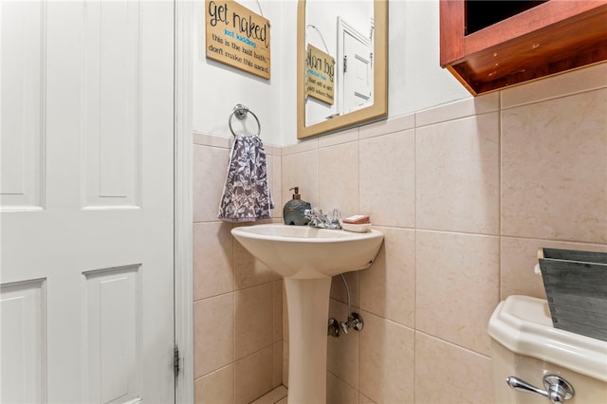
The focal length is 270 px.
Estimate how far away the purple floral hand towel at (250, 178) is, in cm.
115.9
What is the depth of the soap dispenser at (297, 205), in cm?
117.8
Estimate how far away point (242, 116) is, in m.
1.24
